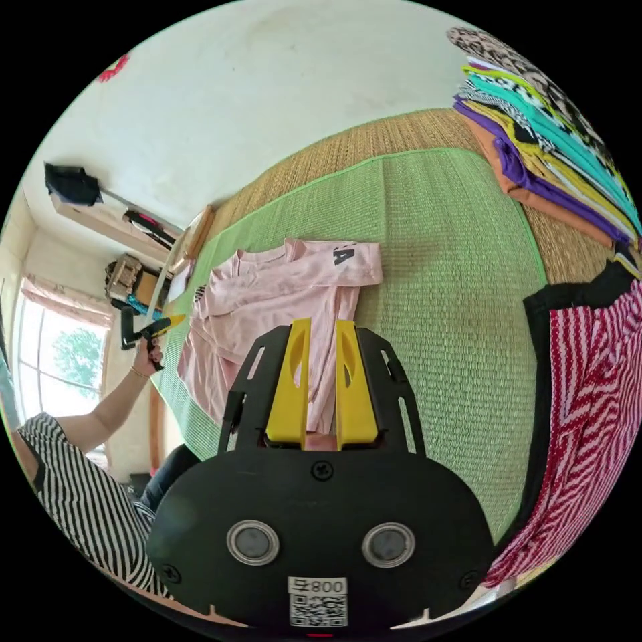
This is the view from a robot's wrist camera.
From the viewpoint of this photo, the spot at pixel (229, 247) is 52.3 centimeters away.
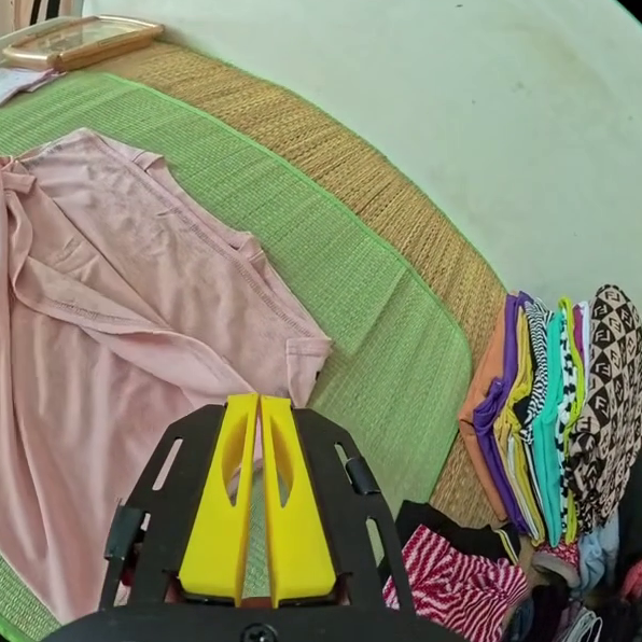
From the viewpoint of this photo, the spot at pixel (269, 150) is 49.3 centimeters away.
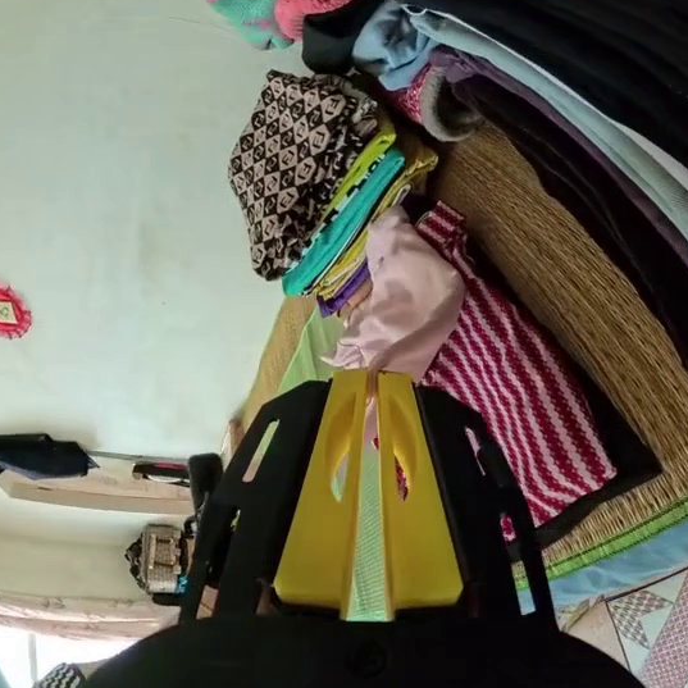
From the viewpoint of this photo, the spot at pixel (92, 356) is 113.7 centimeters away.
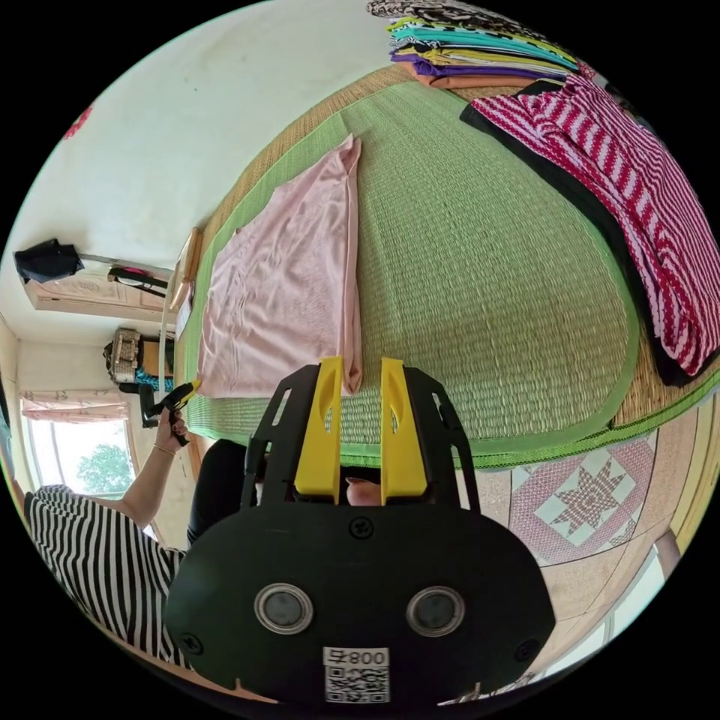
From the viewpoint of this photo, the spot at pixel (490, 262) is 14.2 centimeters away.
